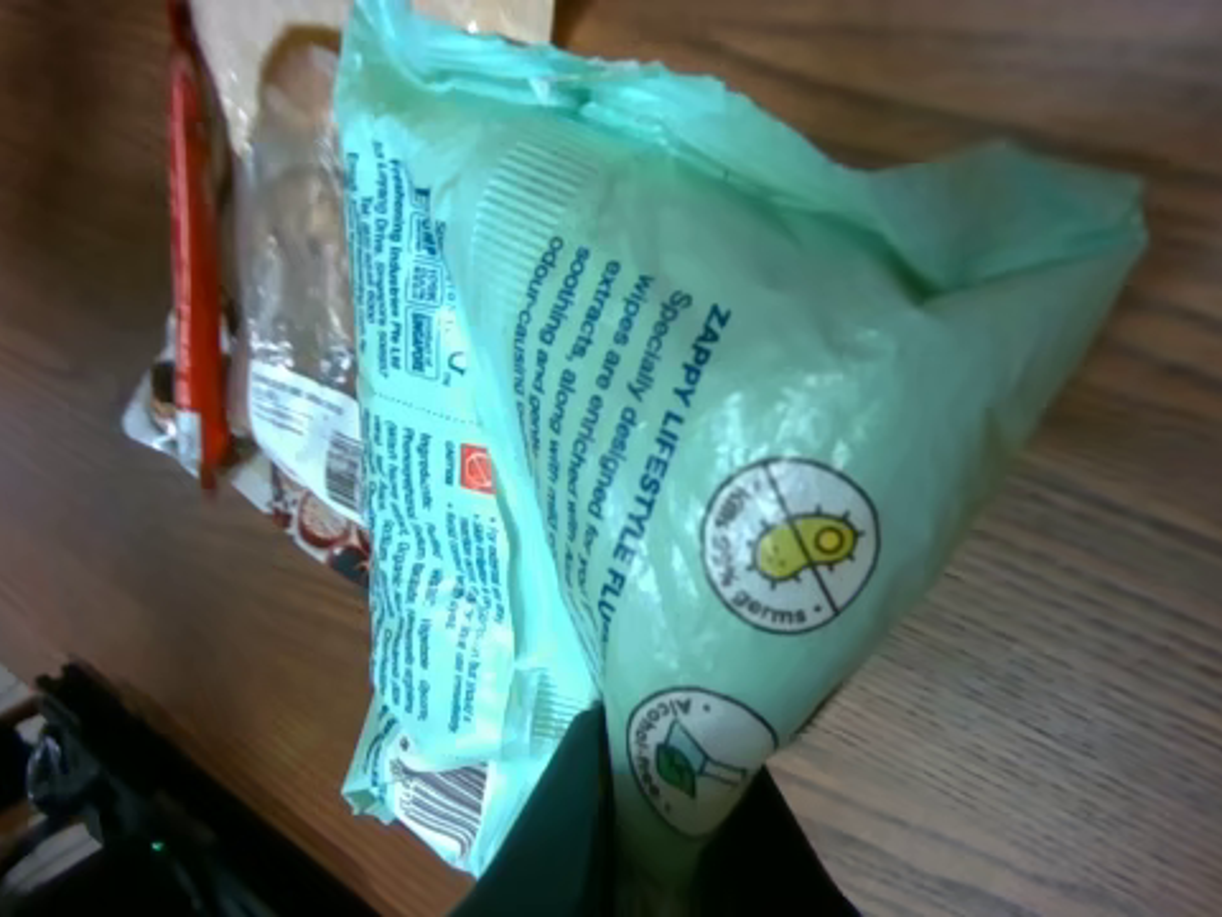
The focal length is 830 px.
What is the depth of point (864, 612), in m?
0.068
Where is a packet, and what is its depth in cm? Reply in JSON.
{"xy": [734, 492], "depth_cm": 6.6}
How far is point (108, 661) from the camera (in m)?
0.449
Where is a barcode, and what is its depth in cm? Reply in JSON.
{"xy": [342, 467], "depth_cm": 24.1}
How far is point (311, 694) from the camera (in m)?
0.345
